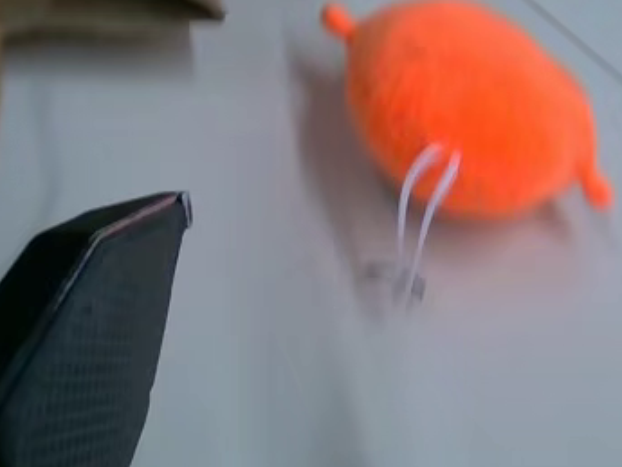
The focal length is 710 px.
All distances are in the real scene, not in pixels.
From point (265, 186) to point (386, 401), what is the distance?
0.069 m

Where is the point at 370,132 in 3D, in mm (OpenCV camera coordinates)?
(16, -26, 185)

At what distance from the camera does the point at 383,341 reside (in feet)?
0.605

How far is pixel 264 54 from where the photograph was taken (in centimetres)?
23.2

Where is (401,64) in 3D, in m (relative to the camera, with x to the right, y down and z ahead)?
(0.024, -0.045, 0.184)

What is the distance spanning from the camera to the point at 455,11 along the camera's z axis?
19.7 centimetres

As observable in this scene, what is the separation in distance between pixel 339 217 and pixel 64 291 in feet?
0.466

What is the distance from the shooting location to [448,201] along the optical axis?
18.4 centimetres

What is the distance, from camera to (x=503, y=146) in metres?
0.181

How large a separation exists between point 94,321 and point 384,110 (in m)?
0.121

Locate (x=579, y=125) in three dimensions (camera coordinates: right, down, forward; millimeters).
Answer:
(76, -31, 194)

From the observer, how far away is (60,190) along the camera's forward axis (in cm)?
17.9

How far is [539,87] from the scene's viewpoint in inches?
7.49

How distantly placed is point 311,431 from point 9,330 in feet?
0.357

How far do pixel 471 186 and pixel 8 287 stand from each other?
0.132 metres

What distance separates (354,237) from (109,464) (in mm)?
132

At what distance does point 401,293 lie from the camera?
196mm

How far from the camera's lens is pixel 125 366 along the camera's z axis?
8.2cm
